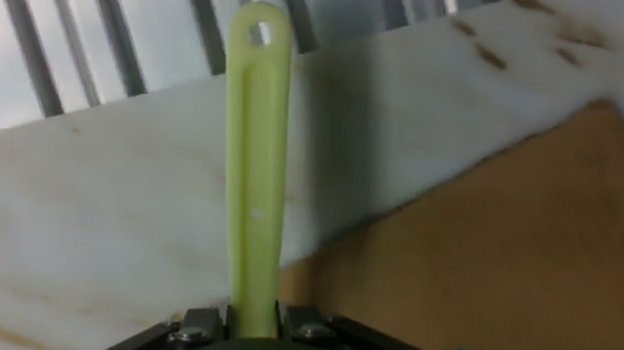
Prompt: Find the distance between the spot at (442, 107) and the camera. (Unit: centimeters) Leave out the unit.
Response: 28.4

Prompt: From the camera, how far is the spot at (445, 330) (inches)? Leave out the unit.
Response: 11.8

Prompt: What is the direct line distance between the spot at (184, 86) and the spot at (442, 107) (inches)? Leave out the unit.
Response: 4.5

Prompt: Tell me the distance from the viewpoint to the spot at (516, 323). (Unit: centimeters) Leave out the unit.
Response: 29.9

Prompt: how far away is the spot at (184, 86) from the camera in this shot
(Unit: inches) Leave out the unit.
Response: 11.1

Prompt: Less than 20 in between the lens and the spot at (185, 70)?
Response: Yes

